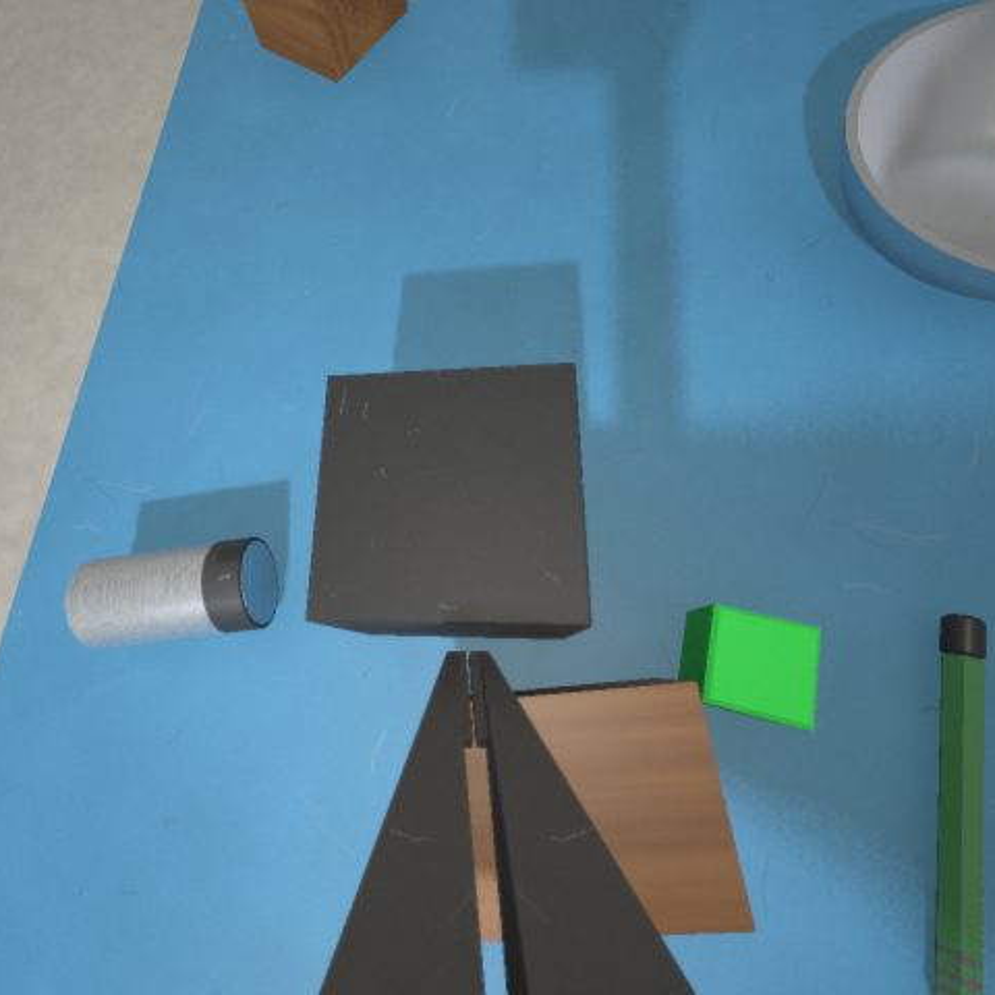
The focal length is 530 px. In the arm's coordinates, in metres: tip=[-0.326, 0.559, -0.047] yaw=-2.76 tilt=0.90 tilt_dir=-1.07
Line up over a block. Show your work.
Block: at (452, 504)
Spot straight below the gripper: (475, 657)
Error right in the image ≈ -0.001 m
Error up in the image ≈ 0.030 m
Image right, in the arm's axes = (cos(yaw), sin(yaw)) = (cos(-2.76), sin(-2.76)) = (-0.928, -0.372)
Image up, in the arm's axes = (-sin(yaw), cos(yaw)) = (0.372, -0.928)
Move = error right × image right + error up × image up = -0.001 × (-0.928, -0.372) + 0.030 × (0.372, -0.928) = (0.012, -0.027) m
Target = tip + move = (-0.326, 0.559) + (0.012, -0.027) = (-0.314, 0.532) m
Distance to move = √(0.012² + (-0.027)²) = 0.030 m
Lined up already (within 0.02 m)? 0.030 ≥ 0.02, so no
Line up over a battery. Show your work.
Battery: at (173, 593)
Spot straight below the gripper: (475, 657)
Error right in the image ≈ -0.078 m
Error up in the image ≈ 0.016 m
Image right, in the arm's axes = (cos(yaw), sin(yaw)) = (cos(-2.76), sin(-2.76)) = (-0.928, -0.372)
Image up, in the arm's axes = (-sin(yaw), cos(yaw)) = (0.372, -0.928)
Move = error right × image right + error up × image up = -0.078 × (-0.928, -0.372) + 0.016 × (0.372, -0.928) = (0.078, 0.014) m
Target = tip + move = (-0.326, 0.559) + (0.078, 0.014) = (-0.248, 0.573) m
Distance to move = √(0.078² + 0.014²) = 0.079 m
Lined up already (within 0.02 m)? 0.079 ≥ 0.02, so no
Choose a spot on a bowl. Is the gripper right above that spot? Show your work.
Bowl: at (975, 152)
Spot straight below the gripper: (475, 657)
Error right in the image ≈ 0.159 m
Error up in the image ≈ 0.152 m
Image right, in the arm's axes = (cos(yaw), sin(yaw)) = (cos(-2.76), sin(-2.76)) = (-0.928, -0.372)
Image up, in the arm's axes = (-sin(yaw), cos(yaw)) = (0.372, -0.928)
Move = error right × image right + error up × image up = 0.159 × (-0.928, -0.372) + 0.152 × (0.372, -0.928) = (-0.091, -0.200) m
Target = tip + move = (-0.326, 0.559) + (-0.091, -0.200) = (-0.417, 0.359) m
Distance to move = √((-0.091)² + (-0.200)²) = 0.220 m
Lined up (within 0.02 m)? 0.220 ≥ 0.02, so no
